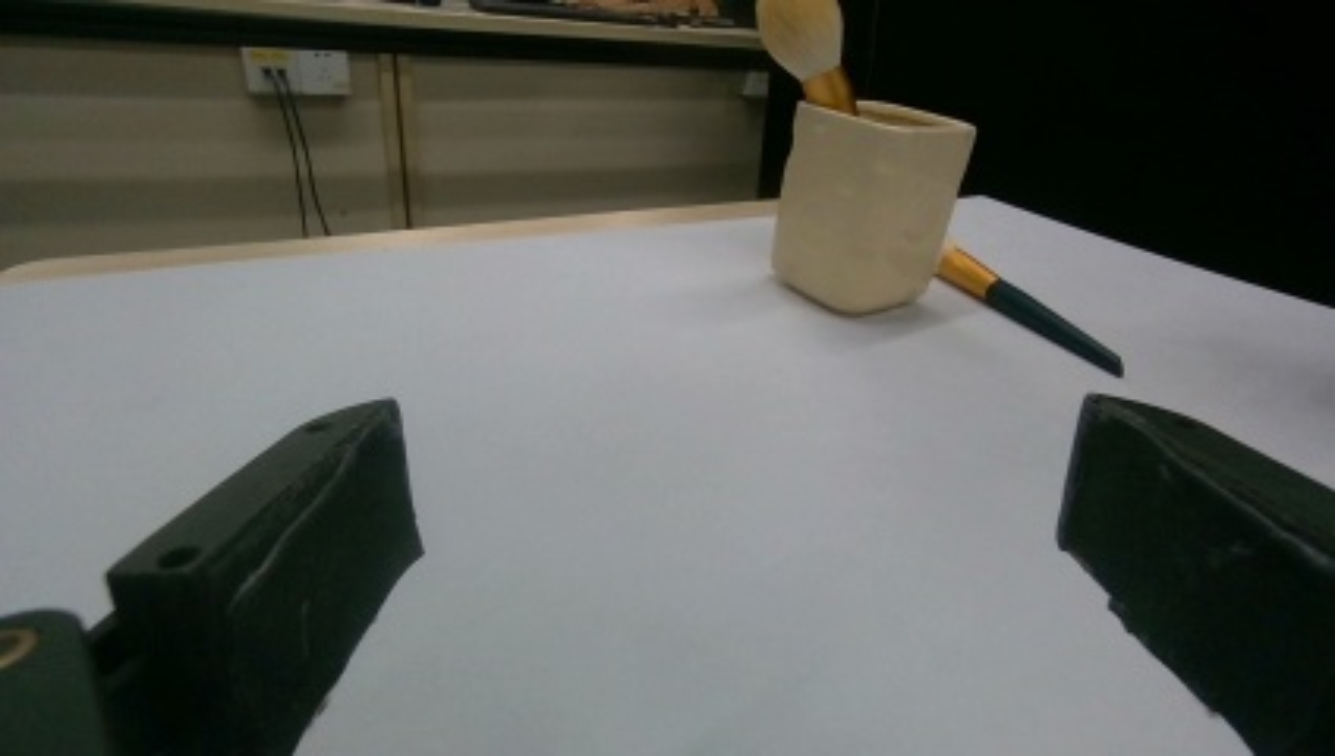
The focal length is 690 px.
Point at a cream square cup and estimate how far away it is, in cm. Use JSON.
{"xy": [876, 162], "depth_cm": 35.7}
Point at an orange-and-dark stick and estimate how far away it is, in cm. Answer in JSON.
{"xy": [961, 272], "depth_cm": 46.0}
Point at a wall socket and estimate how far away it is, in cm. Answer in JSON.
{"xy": [316, 70], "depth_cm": 126.2}
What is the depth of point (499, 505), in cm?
23.9
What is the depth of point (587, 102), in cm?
159.9
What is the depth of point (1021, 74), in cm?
104.1
